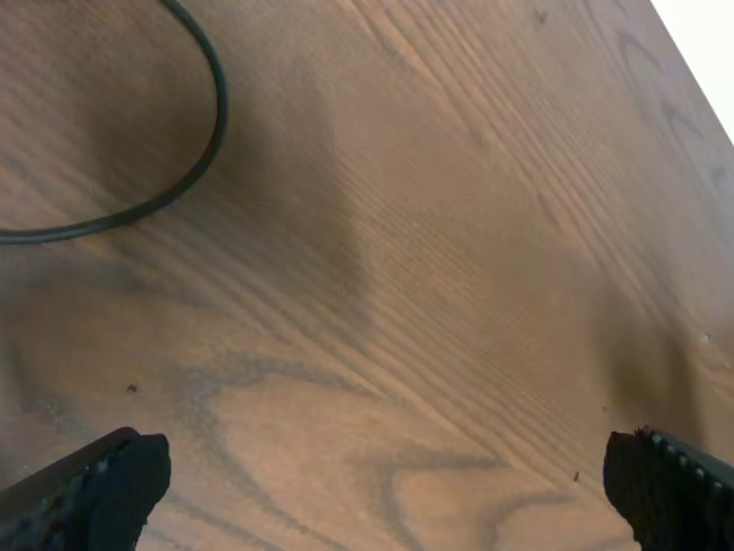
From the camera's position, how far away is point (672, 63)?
55.0 centimetres

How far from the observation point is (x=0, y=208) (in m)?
0.179

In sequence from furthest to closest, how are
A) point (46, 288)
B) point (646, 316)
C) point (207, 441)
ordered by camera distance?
point (646, 316) → point (207, 441) → point (46, 288)

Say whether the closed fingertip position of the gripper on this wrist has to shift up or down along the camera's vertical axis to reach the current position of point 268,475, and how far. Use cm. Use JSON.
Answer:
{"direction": "down", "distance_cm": 5.6}

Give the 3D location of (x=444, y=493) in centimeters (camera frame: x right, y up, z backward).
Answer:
(4.5, -12.7, -28.6)

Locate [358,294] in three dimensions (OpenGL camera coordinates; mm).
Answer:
(-4, -10, -265)

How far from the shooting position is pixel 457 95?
12.86 inches

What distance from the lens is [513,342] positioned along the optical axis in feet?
1.100

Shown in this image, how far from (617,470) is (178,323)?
0.569ft

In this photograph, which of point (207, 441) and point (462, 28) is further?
point (462, 28)

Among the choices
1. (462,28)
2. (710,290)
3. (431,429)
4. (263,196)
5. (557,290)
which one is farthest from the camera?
(710,290)

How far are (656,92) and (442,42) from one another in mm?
328

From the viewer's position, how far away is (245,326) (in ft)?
0.744

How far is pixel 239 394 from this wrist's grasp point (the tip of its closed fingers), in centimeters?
14.1

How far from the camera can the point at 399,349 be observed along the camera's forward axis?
0.909ft

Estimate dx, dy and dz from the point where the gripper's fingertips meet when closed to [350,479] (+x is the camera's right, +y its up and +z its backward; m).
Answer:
(-0.011, -0.069, -0.155)

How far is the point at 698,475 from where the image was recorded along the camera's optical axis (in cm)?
7.2

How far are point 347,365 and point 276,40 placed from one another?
16.8cm

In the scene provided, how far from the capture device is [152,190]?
0.686 feet

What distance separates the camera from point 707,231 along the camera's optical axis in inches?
22.17

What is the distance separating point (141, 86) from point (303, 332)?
0.422 ft

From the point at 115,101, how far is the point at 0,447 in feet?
0.441

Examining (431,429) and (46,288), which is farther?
(431,429)

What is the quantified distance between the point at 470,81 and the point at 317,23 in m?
0.120

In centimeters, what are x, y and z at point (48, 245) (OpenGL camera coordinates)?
(-11.7, 1.1, -18.6)

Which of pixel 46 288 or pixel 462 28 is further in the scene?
pixel 462 28

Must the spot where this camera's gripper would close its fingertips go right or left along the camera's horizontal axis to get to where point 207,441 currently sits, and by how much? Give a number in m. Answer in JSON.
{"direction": "left", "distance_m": 0.070}
